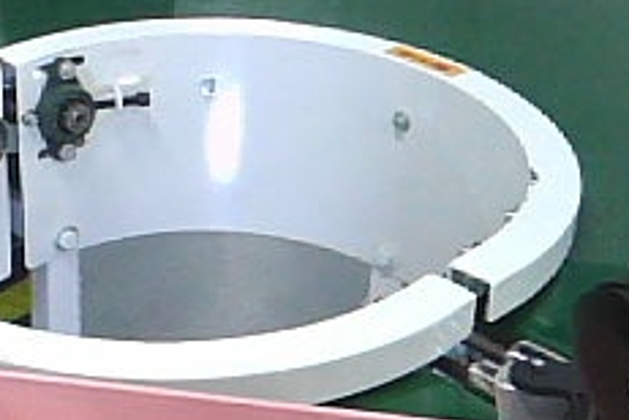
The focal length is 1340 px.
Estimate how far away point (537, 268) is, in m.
0.953
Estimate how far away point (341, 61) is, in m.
1.309
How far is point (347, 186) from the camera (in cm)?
136.3
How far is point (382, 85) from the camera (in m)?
1.288
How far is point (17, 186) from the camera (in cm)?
134.5
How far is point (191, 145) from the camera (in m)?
1.396
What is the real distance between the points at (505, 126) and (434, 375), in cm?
34.7
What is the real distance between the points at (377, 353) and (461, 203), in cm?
42.2
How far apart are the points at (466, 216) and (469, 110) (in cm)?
9.9
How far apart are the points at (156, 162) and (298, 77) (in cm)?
17.4
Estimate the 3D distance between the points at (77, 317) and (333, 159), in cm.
32.1
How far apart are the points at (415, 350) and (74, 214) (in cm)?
58.2
